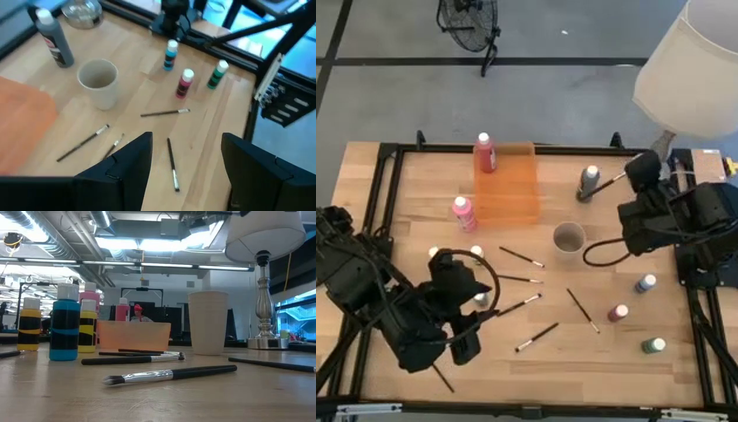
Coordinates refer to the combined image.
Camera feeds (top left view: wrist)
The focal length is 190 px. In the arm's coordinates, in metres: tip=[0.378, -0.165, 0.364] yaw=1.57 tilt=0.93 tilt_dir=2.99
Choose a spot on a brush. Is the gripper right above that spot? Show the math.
Brush: pixel (172, 164)
Going straight down, the gripper lands at: (141, 204)
Offset right in the picture ≈ 0.069 m
Offset up in the picture ≈ 0.089 m
Picture right, in the arm's axes = (cos(yaw), sin(yaw)) = (cos(1.57), sin(1.57)) = (0.001, 1.000)
Picture up, in the arm's axes = (-sin(yaw), cos(yaw)) = (-1.000, 0.001)
Move = offset right × picture right + offset up × picture up = 0.069 × (0.001, 1.000) + 0.089 × (-1.000, 0.001) = (-0.089, 0.069) m
New position = tip + move = (0.378, -0.165) + (-0.089, 0.069) = (0.289, -0.096) m
Length of the move = √((-0.089)² + 0.069²) = 0.113 m
Lined up (within 0.02 m)? 0.113 ≥ 0.02, so no
